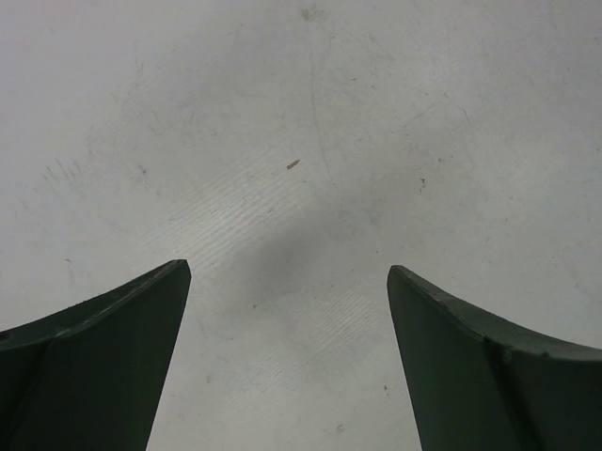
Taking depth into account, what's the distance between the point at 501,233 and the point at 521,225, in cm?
2.0
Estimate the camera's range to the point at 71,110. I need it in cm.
30.1
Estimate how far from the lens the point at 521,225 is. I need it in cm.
32.6
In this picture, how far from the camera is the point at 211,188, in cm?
30.9
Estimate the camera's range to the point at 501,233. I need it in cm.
32.5
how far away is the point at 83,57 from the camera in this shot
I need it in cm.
30.1
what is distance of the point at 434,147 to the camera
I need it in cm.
32.0
